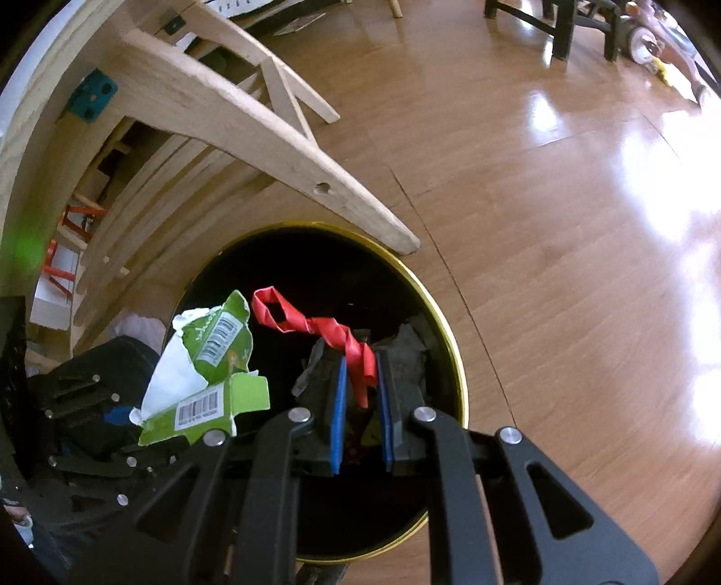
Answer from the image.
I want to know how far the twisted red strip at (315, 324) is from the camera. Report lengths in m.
0.127 m
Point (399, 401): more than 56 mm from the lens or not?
Yes
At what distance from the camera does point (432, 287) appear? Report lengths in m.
0.459 m
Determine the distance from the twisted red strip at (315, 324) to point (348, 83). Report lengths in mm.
804 mm
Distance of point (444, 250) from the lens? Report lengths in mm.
470 mm
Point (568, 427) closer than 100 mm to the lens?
No
